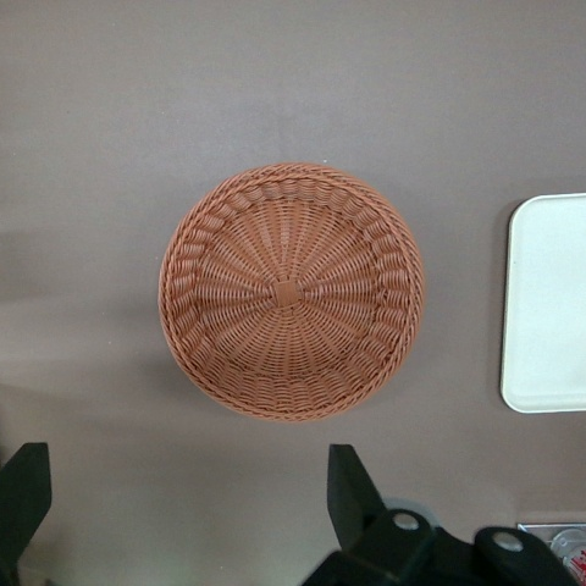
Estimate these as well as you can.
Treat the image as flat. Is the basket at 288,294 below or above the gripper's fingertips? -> above
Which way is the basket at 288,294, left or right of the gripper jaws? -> right
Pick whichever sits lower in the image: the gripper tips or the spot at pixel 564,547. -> the spot at pixel 564,547
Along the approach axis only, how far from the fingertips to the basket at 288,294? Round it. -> 41 cm
